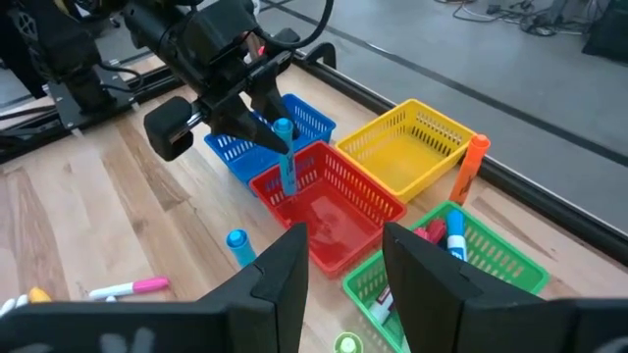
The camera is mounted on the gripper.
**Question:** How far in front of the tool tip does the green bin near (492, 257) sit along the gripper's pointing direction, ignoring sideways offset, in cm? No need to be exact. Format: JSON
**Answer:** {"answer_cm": 17}

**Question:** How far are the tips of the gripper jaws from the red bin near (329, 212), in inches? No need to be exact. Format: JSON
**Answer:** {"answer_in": 12}

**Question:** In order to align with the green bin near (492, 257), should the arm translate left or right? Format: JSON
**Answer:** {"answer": "right"}

